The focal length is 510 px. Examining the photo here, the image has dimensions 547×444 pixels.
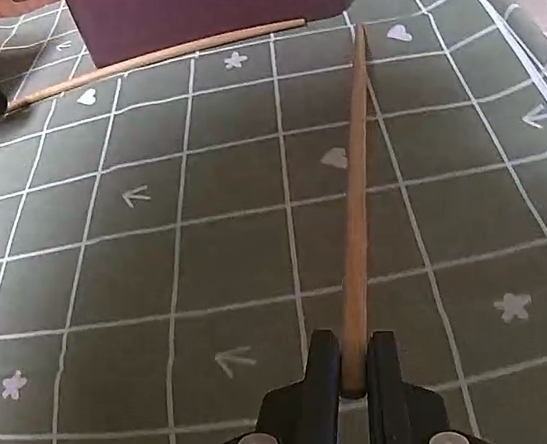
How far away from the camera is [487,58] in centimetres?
24.9

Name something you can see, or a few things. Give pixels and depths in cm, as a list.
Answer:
- green grid mat [107,281]: 21.3 cm
- wooden chopstick [355,181]: 17.9 cm

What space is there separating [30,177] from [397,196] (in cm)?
20.6

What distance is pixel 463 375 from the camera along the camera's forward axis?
154 mm

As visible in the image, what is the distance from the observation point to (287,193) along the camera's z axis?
0.734 ft

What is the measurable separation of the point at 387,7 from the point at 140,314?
24.3cm

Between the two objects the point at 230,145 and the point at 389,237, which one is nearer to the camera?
the point at 389,237

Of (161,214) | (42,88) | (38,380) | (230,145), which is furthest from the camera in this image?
(42,88)

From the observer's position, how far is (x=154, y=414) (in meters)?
0.169

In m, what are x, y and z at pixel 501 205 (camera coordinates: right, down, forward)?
(0.093, -0.007, 0.193)

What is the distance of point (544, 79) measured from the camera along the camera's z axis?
0.727 feet

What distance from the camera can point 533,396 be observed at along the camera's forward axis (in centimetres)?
14.3

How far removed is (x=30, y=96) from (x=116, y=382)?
0.769 ft

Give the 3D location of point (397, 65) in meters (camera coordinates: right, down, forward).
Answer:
(0.067, -0.087, 0.266)

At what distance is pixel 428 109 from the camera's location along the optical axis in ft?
0.788

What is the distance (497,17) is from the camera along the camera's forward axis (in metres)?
0.254

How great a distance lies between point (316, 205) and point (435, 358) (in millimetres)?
85

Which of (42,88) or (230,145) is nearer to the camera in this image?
(230,145)
